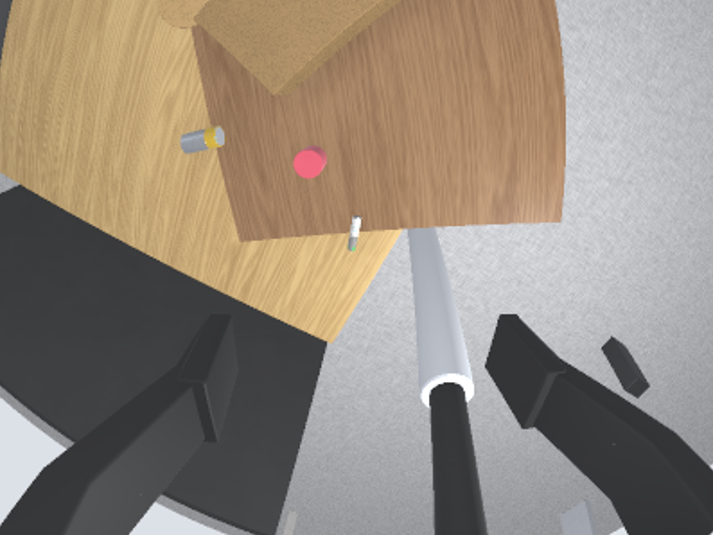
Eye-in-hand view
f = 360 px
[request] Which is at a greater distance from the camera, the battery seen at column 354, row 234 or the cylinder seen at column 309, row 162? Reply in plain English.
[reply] Of the battery seen at column 354, row 234 and the cylinder seen at column 309, row 162, the more remote from the camera is the battery.
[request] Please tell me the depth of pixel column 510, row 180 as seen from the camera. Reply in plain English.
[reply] The distance from the camera to pixel column 510, row 180 comes out to 389 mm.
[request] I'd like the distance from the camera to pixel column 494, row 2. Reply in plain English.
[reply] Looking through the camera, pixel column 494, row 2 is about 294 mm away.
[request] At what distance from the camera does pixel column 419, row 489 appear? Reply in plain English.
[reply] The z-distance from the camera to pixel column 419, row 489 is 2023 mm.
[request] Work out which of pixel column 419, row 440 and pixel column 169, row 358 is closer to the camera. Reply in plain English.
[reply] Of pixel column 419, row 440 and pixel column 169, row 358, the camera is closer to pixel column 169, row 358.
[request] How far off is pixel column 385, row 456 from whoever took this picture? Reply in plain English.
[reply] The distance from the camera to pixel column 385, row 456 comes out to 1854 mm.
